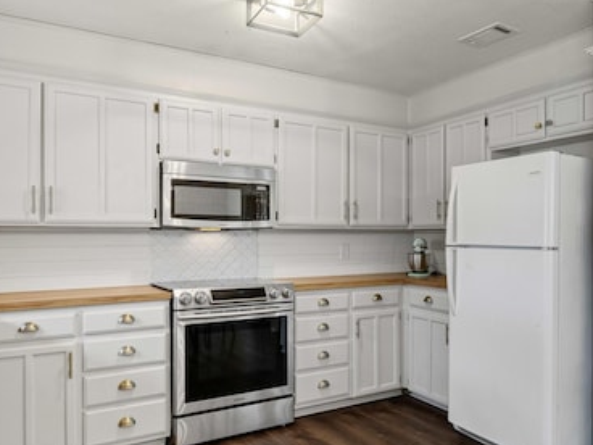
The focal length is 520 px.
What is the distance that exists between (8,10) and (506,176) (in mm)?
2951

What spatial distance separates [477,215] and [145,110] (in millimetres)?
2178

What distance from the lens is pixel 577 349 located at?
8.77ft

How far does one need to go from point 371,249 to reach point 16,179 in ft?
8.86

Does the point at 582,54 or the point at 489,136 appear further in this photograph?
the point at 489,136

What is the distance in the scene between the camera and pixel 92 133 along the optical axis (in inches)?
131

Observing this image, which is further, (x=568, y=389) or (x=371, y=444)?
(x=371, y=444)

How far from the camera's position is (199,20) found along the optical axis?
319 cm

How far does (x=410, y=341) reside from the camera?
3.91 meters

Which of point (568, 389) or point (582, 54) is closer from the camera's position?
point (568, 389)

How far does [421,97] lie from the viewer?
14.9ft

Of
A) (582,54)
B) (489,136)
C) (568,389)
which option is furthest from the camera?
(489,136)

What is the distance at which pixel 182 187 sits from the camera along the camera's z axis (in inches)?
137

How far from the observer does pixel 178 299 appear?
3165mm

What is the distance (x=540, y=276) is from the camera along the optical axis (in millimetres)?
2634

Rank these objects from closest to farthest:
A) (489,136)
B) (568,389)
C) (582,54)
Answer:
(568,389) < (582,54) < (489,136)

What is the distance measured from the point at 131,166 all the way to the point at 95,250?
0.61m

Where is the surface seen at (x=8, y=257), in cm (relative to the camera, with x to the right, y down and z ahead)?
(-171, 21, 334)

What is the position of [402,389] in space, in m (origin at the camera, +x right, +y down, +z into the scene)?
(0.83, 1.30, 4.01)

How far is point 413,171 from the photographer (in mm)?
4456

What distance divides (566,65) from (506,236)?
126 cm

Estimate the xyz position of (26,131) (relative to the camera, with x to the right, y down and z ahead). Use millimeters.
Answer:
(-1521, -515, 3176)

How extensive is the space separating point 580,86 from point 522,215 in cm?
102
